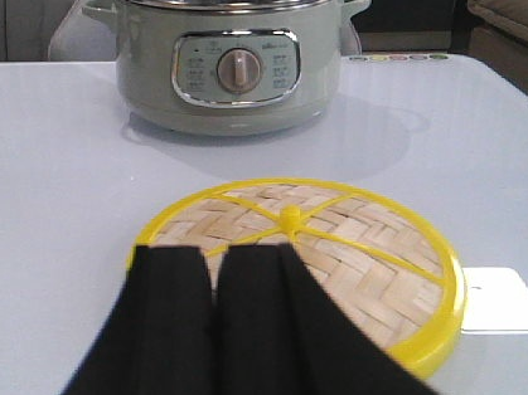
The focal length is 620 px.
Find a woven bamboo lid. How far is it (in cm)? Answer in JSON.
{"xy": [386, 267], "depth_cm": 38.4}
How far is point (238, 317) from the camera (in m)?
0.095
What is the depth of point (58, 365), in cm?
35.5
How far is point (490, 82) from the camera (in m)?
0.780
